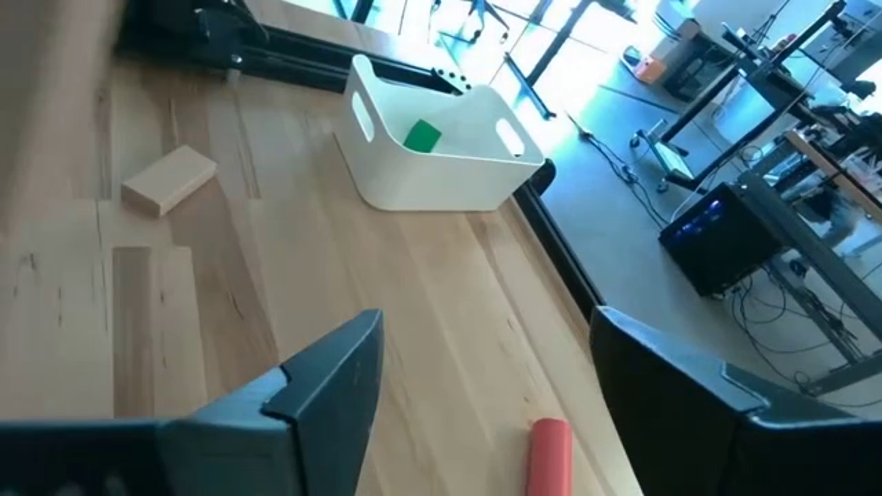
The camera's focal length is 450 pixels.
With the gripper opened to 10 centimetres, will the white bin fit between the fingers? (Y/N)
N.
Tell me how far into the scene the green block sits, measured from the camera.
50.7 centimetres.
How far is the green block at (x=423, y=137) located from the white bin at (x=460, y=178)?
9.6 centimetres.
